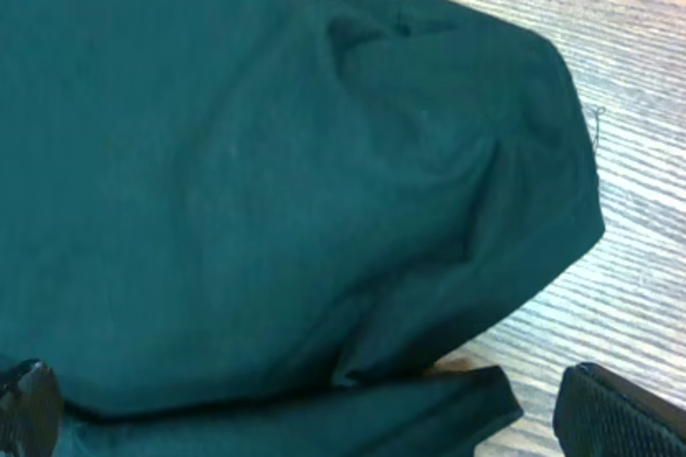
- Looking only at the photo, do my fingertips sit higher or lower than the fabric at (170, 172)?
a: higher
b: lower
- b: lower
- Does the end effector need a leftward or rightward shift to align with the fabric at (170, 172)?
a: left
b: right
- a: left
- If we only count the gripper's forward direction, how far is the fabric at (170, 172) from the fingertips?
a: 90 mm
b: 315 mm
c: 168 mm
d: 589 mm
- c: 168 mm
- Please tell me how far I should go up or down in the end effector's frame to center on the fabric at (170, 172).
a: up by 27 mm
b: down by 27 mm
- b: down by 27 mm
